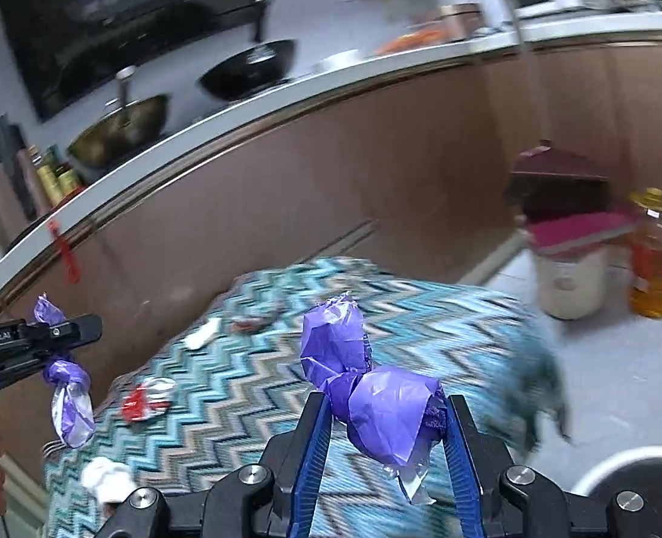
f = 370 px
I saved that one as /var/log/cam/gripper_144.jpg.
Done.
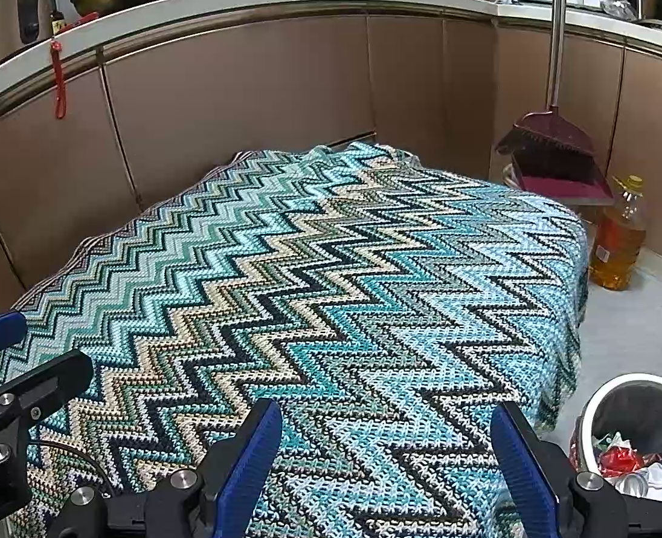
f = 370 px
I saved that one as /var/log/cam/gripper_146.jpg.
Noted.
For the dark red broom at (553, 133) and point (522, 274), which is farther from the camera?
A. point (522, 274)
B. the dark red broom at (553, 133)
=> B
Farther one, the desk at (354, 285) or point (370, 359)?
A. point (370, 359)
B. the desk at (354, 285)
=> B
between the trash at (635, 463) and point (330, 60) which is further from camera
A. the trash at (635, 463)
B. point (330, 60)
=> B
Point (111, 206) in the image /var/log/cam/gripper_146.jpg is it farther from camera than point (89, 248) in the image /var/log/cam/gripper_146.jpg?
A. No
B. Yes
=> B
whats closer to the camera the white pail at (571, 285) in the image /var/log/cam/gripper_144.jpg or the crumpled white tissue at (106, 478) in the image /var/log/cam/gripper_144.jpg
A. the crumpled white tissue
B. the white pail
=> A
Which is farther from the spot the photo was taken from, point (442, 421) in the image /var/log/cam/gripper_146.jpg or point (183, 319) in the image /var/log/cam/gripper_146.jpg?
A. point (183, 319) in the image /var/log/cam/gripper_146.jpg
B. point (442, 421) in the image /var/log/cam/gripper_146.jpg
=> A
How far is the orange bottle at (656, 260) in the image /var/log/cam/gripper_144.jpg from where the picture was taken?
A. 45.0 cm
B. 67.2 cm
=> B
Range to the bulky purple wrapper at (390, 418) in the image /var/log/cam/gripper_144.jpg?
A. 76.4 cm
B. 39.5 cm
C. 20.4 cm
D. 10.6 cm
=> D
